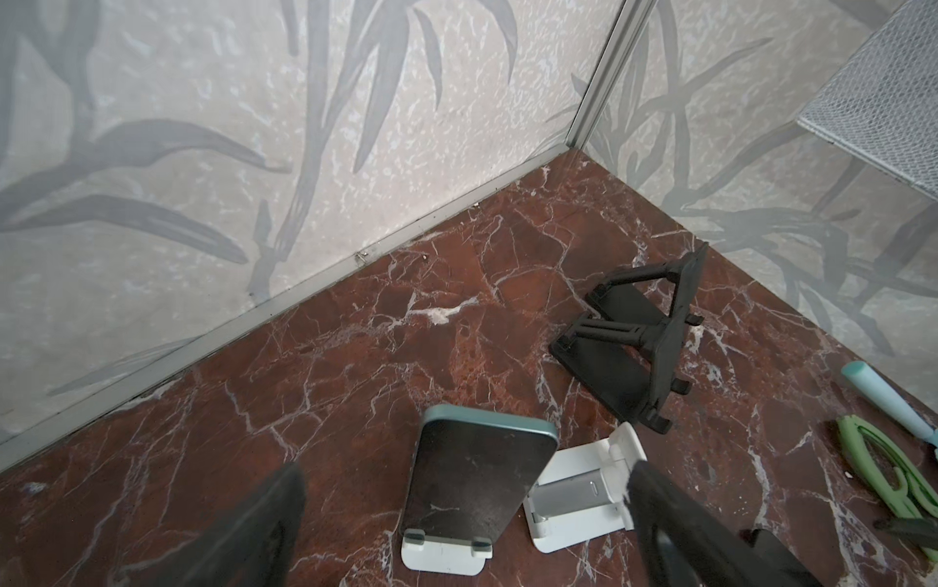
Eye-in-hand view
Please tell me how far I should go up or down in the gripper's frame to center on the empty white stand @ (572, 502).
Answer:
15.8 cm down
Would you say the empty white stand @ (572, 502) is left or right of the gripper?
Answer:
Right
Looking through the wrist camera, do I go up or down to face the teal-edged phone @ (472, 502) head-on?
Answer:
Down
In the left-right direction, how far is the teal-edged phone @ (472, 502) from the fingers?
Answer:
0.3 cm to the right
